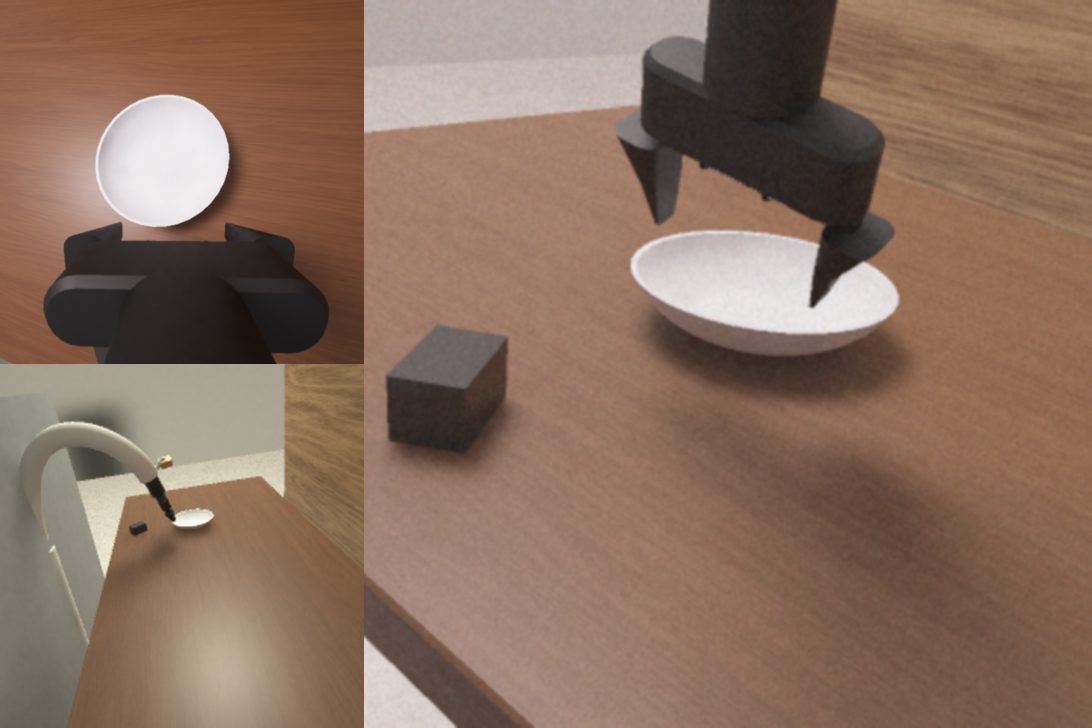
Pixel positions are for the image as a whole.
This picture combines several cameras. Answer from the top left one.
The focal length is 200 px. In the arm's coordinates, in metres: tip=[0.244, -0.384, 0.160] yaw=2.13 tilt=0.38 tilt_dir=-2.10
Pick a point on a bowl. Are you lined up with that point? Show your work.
Bowl: at (162, 160)
Spot straight below the gripper: (182, 227)
Offset right in the image ≈ -0.022 m
Offset up in the image ≈ 0.083 m
Image right, in the arm's axes = (cos(yaw), sin(yaw)) = (cos(2.13), sin(2.13)) = (-0.531, 0.848)
Image up, in the arm's axes = (-sin(yaw), cos(yaw)) = (-0.848, -0.531)
Move = offset right * image right + offset up * image up = -0.022 * (-0.531, 0.848) + 0.083 * (-0.848, -0.531) = (-0.059, -0.063) m
New position = tip + move = (0.244, -0.384) + (-0.059, -0.063) = (0.185, -0.447) m
Length of the move = sqrt((-0.059)^2 + (-0.063)^2) = 0.086 m
Lined up (within 0.02 m)? 0.086 >= 0.02, so no
